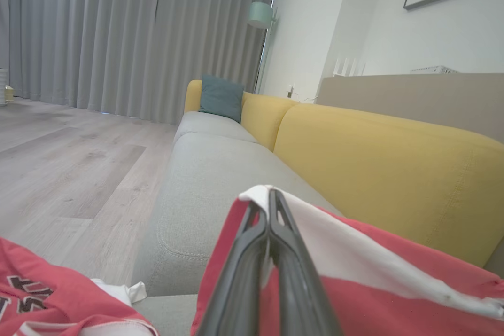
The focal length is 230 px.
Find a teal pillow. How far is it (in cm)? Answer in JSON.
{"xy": [221, 92], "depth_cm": 248.8}
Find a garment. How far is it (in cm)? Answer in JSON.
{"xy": [31, 297], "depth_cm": 19.2}
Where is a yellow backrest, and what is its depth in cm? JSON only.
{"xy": [417, 177], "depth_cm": 57.4}
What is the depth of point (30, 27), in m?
2.515
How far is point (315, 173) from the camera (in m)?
1.006
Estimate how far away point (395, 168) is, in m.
0.638
